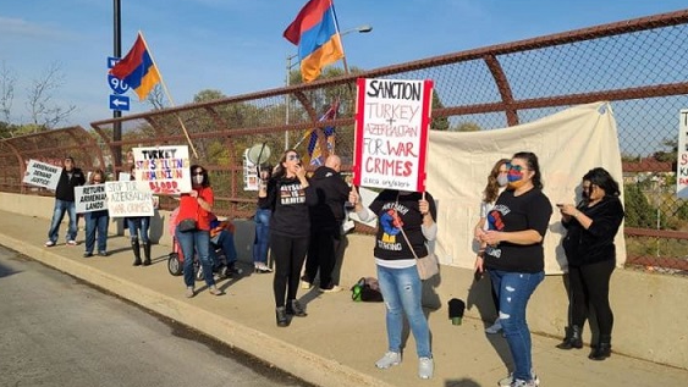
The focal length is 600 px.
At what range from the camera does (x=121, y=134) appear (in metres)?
13.7

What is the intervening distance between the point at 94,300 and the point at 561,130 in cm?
623

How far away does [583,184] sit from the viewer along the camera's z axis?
16.1 feet

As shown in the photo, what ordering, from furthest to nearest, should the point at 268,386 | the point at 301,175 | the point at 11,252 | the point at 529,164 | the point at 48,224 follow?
1. the point at 48,224
2. the point at 11,252
3. the point at 301,175
4. the point at 268,386
5. the point at 529,164

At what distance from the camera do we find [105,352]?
5.69 m

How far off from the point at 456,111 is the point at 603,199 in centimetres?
202

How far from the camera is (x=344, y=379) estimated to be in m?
4.72

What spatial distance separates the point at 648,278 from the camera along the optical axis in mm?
4925

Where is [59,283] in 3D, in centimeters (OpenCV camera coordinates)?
(-437, 139, 905)

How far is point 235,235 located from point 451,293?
4.83 meters

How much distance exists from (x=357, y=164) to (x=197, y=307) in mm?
2999

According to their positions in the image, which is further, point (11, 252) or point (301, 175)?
point (11, 252)

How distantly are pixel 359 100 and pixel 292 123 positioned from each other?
150 inches

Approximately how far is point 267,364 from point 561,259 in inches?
113

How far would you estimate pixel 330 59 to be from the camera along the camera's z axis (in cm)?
1004

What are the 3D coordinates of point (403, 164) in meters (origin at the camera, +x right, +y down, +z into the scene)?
(0.46, -0.23, 4.61)

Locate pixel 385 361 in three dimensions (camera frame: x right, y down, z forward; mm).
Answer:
(333, 1352, 4758)

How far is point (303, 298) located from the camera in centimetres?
732

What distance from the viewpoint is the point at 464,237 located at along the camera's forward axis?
6284 mm

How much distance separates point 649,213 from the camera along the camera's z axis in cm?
519

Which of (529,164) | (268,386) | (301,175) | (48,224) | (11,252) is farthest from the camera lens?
(48,224)

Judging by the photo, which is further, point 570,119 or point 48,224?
point 48,224
